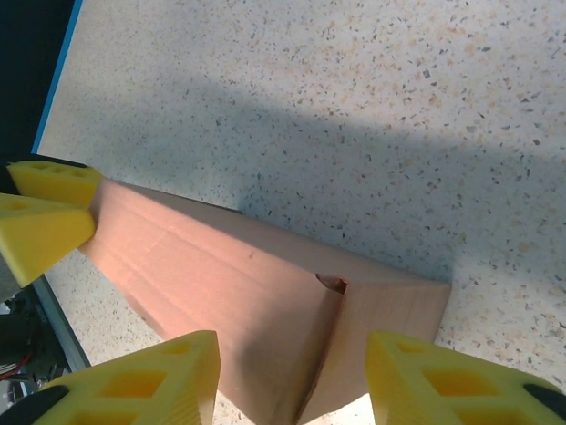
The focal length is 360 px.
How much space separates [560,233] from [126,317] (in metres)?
0.339

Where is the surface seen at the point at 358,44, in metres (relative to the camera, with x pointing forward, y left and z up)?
(0.217, -0.046, 0.103)

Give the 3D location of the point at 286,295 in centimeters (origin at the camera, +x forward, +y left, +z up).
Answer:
(9.5, -0.1, -2.2)

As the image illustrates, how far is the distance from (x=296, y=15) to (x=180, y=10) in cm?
17.2

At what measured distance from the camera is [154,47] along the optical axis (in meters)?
0.389

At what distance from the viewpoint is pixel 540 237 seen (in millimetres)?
144

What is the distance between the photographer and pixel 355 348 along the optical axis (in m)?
0.101

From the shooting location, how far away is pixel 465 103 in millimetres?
171

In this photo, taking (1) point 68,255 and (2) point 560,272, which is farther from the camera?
(1) point 68,255

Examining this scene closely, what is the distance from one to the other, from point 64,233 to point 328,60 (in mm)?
182

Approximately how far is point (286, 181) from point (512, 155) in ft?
0.421

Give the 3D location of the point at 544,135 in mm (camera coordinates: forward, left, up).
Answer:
(149, -111, 33)

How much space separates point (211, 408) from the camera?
0.087 metres

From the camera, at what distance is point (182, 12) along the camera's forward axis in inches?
14.20

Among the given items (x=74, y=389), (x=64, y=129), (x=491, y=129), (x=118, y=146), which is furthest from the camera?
(x=64, y=129)

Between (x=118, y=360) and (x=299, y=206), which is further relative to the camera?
(x=299, y=206)

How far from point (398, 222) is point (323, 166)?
61 mm

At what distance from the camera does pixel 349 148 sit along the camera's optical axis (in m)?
0.210

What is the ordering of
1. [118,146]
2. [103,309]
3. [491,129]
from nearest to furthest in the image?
[491,129] < [103,309] < [118,146]

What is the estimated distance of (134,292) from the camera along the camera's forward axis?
0.142 metres

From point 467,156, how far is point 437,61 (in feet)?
0.179

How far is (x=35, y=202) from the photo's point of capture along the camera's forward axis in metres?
0.167

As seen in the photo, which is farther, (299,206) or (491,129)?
(299,206)
